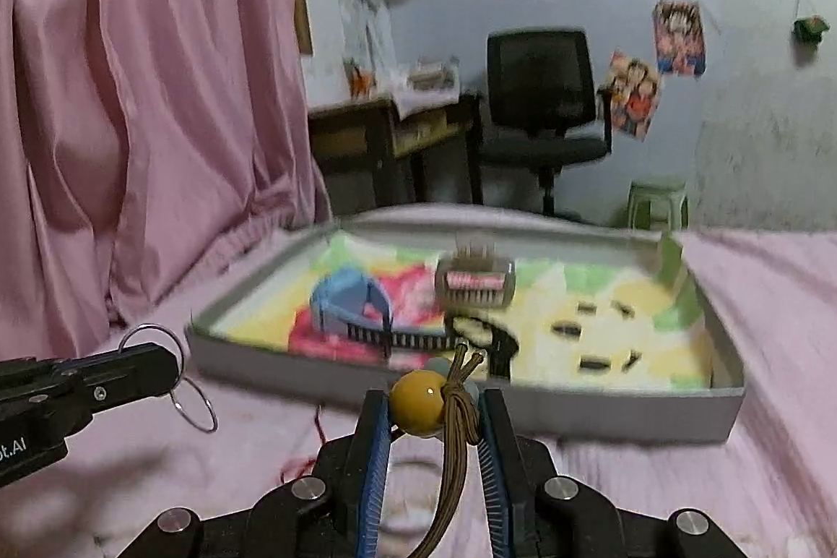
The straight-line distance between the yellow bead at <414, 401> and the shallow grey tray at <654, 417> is 0.15 metres.
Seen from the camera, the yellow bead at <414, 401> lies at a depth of 0.11 metres.
